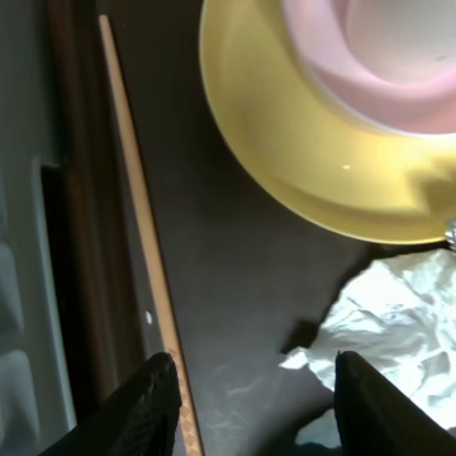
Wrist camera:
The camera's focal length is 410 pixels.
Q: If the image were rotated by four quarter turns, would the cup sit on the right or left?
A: Right.
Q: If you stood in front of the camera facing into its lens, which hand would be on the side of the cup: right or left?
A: Left.
